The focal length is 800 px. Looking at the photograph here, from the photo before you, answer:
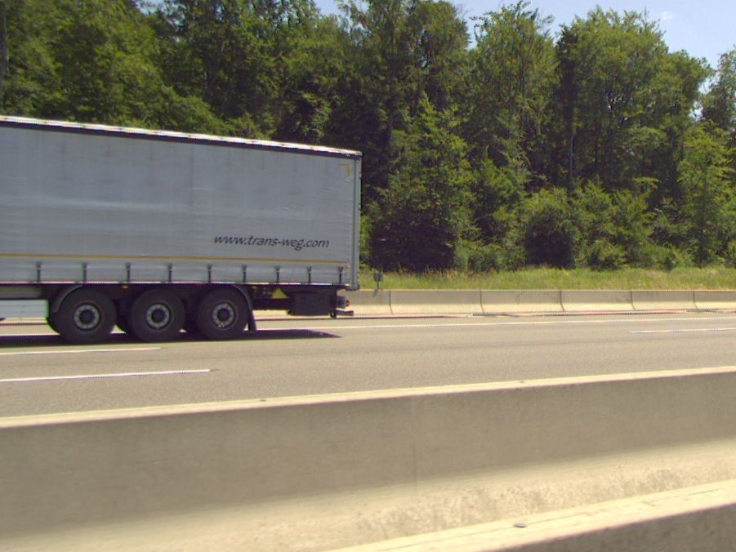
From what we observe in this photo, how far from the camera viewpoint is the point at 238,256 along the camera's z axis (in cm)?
1689

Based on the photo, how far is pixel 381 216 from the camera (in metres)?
18.4

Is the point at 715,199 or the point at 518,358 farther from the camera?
the point at 715,199

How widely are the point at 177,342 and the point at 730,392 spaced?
11.9 meters

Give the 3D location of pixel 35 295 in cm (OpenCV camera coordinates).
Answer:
(-605, 34, 1535)

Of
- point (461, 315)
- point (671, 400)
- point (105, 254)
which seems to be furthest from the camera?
point (461, 315)

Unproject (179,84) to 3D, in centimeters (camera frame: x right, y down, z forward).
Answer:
(-1418, -1402, 6232)

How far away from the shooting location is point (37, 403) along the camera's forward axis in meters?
8.63

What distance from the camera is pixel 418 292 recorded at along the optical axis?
2641cm

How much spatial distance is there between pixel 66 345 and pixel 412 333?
6.97 m

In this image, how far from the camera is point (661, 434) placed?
4.83 m

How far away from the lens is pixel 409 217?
18677 mm

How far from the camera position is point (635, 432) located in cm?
473

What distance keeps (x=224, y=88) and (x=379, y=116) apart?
13.4m

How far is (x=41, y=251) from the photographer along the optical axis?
15.4 metres

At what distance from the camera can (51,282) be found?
15896mm

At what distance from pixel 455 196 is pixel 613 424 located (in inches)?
2149

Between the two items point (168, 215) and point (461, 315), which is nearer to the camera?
point (168, 215)

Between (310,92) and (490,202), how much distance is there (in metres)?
28.0

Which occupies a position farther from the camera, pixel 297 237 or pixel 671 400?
pixel 297 237

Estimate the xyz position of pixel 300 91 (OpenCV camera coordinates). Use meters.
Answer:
(-6.42, -17.23, 78.97)

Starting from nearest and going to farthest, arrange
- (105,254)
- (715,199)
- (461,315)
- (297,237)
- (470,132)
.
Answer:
(105,254), (297,237), (461,315), (715,199), (470,132)

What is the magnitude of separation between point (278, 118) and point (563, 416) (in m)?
69.1
